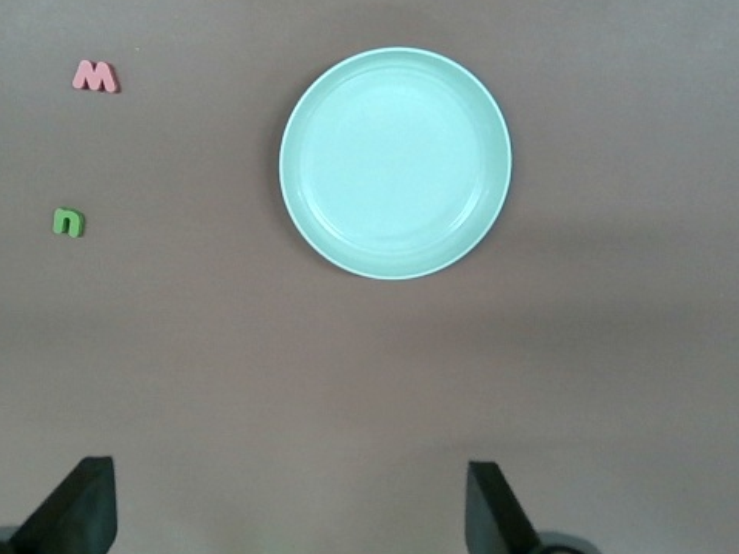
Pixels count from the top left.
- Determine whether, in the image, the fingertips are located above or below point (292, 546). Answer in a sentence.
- The fingertips appear above point (292, 546) in the image.
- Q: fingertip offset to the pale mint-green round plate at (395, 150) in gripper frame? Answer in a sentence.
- The gripper-frame move from the fingertips to the pale mint-green round plate is 7 cm to the right, 11 cm up and 38 cm forward.
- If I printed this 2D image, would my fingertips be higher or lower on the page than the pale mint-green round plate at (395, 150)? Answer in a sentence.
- The fingertips are lower in the 2D image.
